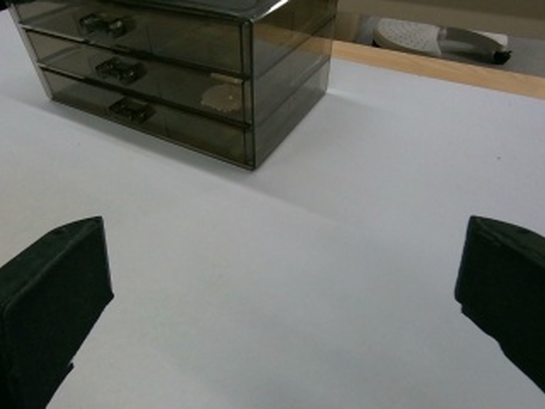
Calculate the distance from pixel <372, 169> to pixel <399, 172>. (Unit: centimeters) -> 1.9
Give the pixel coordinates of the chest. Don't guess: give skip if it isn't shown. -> <179, 69>
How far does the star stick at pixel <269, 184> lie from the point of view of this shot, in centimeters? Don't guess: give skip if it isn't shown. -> skip
